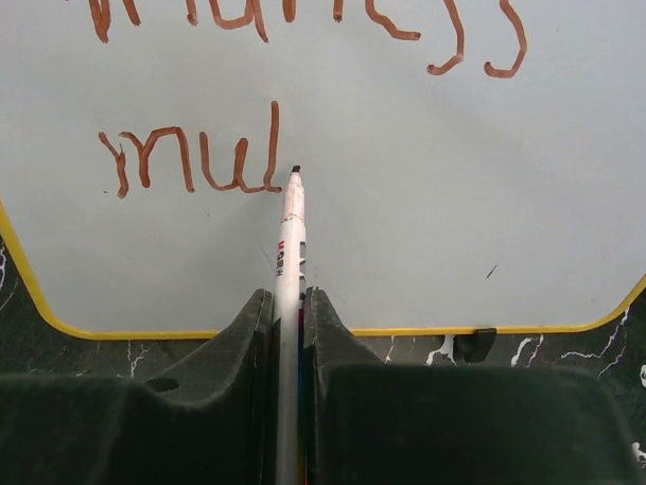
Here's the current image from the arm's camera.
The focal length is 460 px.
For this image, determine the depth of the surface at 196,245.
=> 224 mm
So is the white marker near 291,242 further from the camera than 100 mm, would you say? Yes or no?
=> Yes
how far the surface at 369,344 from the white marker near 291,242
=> 175 mm
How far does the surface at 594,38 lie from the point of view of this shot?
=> 175 mm
